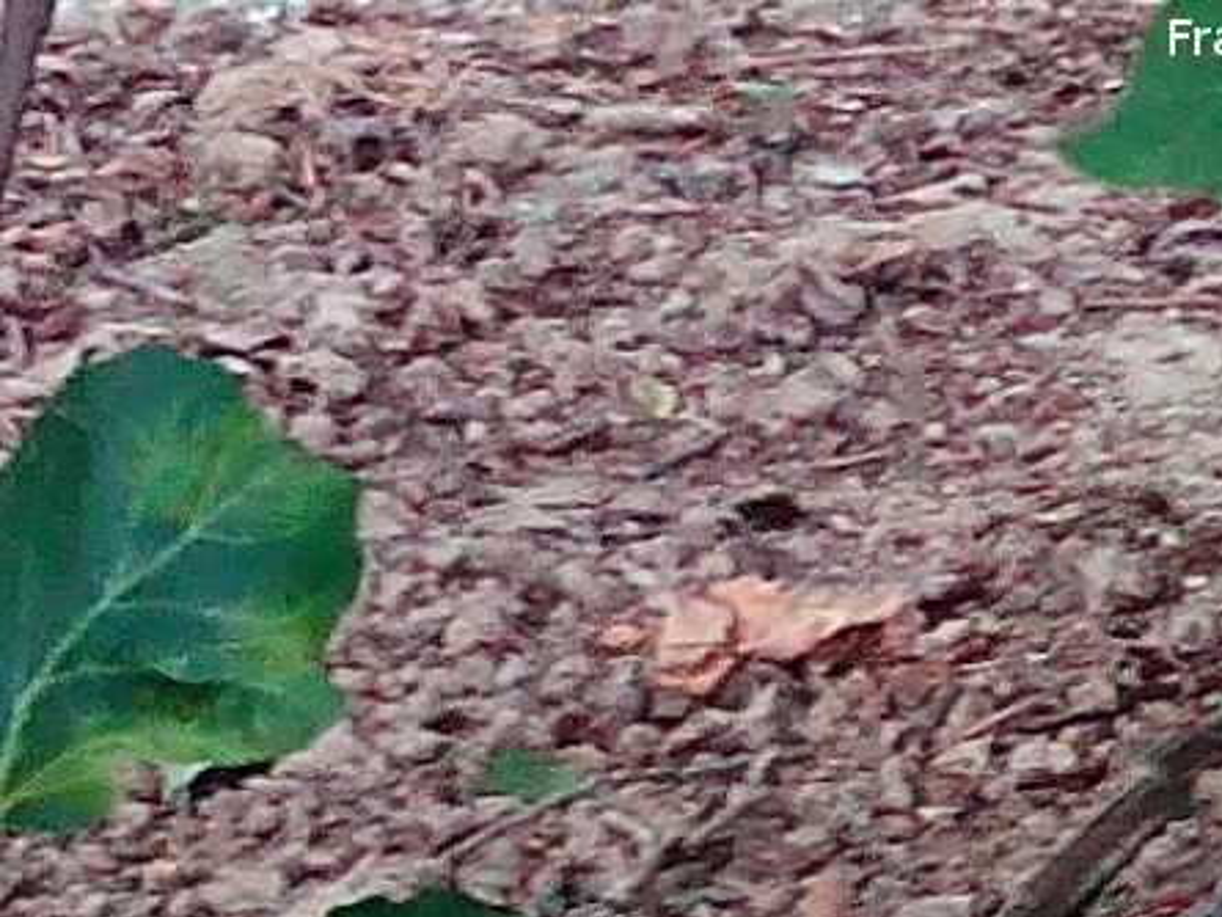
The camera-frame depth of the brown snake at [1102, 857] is 183cm.
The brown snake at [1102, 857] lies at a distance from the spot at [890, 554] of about 30cm.
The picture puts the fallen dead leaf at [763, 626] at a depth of 203cm.
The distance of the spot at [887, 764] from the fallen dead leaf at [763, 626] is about 11cm.
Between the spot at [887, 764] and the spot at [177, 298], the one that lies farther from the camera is the spot at [177, 298].
